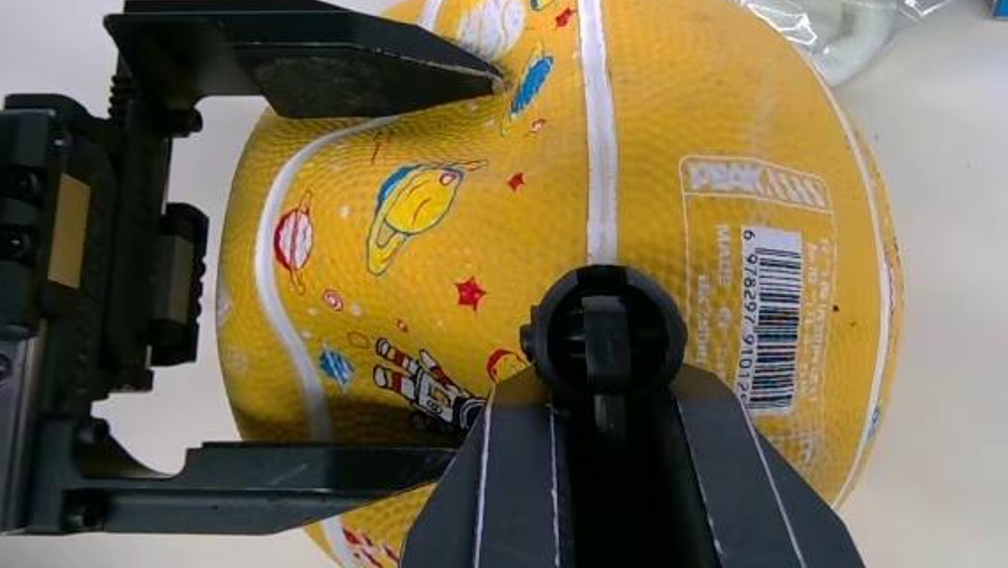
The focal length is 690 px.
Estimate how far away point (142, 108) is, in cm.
14.6
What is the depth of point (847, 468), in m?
0.128
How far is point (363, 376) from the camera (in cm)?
12.8
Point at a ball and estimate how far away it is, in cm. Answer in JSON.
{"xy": [660, 138], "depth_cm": 11.1}
